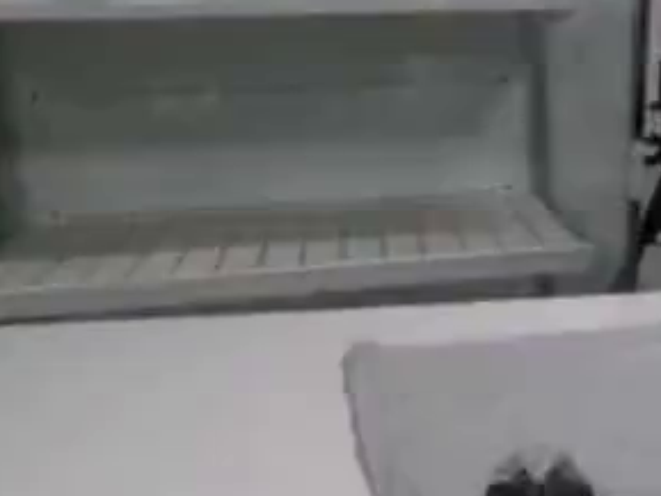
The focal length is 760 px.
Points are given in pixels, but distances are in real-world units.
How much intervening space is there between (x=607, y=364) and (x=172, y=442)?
31.2 centimetres

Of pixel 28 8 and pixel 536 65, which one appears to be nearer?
pixel 28 8

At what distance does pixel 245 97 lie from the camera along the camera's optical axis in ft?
4.542

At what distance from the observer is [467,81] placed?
4.466 feet

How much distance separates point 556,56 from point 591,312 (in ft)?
2.195

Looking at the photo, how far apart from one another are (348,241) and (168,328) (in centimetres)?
51.5

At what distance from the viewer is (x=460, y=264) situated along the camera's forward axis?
41.43 inches

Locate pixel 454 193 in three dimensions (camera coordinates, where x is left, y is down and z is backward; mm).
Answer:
(-231, -102, -1401)

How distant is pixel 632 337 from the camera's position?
0.594 metres

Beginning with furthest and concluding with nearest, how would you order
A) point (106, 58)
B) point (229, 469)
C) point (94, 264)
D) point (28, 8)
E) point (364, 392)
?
1. point (106, 58)
2. point (94, 264)
3. point (28, 8)
4. point (364, 392)
5. point (229, 469)

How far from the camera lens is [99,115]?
1.400 metres

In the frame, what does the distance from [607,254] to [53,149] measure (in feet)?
3.100

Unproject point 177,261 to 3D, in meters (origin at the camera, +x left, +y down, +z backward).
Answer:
(0.214, 0.022, -1.164)

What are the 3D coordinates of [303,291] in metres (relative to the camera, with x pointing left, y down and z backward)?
(0.033, 0.060, -1.063)

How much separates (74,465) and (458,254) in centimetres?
67.1

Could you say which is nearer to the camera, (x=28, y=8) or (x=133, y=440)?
(x=133, y=440)

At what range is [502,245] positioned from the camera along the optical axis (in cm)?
111.4

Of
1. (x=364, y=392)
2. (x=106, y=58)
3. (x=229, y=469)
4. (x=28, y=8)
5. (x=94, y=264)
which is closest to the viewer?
(x=229, y=469)

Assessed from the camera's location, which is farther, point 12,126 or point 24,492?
point 12,126

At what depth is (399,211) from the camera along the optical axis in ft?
4.359

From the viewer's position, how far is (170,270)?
1.121m

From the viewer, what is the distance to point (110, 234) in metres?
1.326

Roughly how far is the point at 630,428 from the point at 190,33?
3.629 feet
